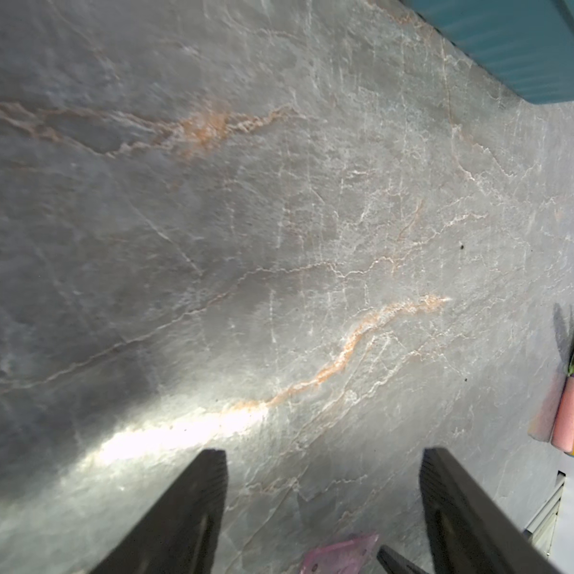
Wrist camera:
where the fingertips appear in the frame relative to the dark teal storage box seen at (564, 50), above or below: below
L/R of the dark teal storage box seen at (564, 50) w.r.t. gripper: right
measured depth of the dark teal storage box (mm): 163
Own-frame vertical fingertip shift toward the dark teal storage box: up
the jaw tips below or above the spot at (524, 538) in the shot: above
